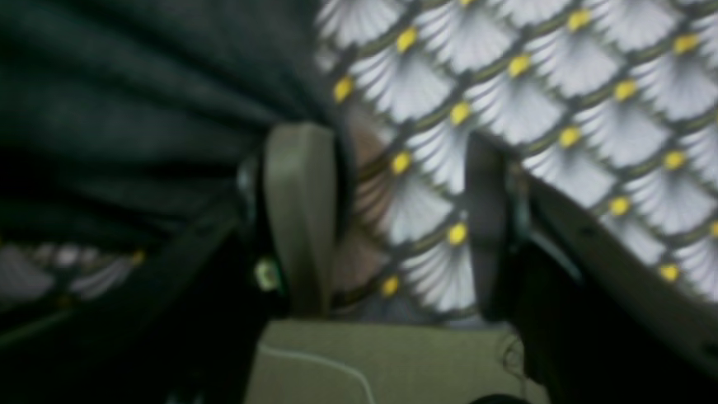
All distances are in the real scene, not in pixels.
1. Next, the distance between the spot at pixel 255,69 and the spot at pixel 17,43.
6.1 cm
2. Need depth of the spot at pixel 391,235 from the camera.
14.6 cm
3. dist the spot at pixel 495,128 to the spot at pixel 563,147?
2.4 cm
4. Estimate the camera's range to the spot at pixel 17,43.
12.5 cm
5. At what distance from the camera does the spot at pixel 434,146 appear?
14.7 cm
